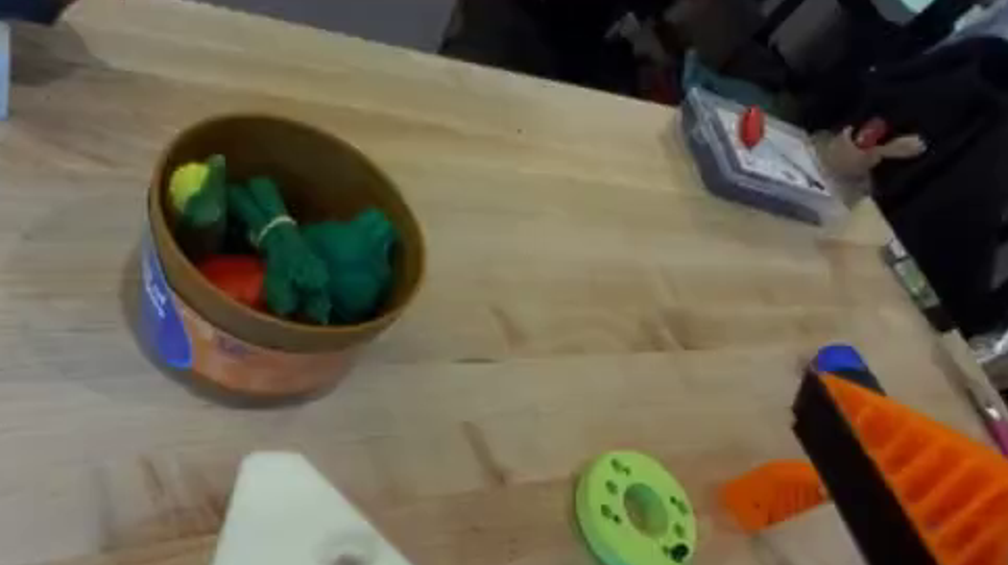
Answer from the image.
Find the true width of the orange-brown bucket at [264, 355].
Around 0.135 m.
